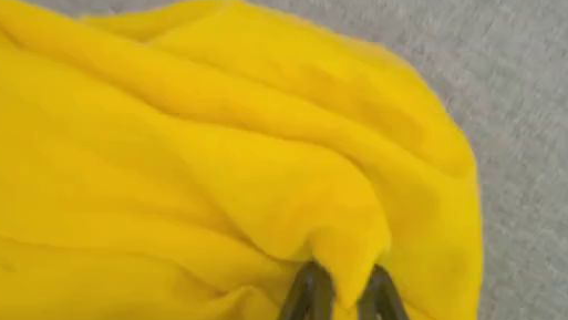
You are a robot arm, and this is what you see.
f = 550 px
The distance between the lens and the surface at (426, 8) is 125 millimeters.
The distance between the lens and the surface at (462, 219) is 106 millimeters.
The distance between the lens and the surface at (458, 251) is 106 millimeters.
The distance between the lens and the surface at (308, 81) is 110 millimeters.
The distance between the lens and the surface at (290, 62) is 111 millimeters.
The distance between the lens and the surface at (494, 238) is 114 millimeters.
